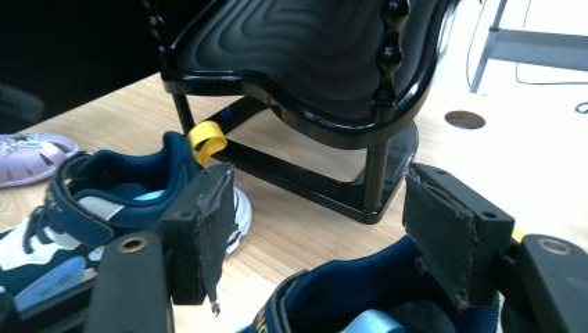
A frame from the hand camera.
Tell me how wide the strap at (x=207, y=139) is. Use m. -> The strap at (x=207, y=139): about 0.027m.
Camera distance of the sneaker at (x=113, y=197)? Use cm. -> Close to 19.8cm.
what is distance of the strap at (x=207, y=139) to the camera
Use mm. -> The strap at (x=207, y=139) sits about 225mm away.
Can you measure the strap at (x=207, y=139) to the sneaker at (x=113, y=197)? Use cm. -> Best guess: 7.3cm.
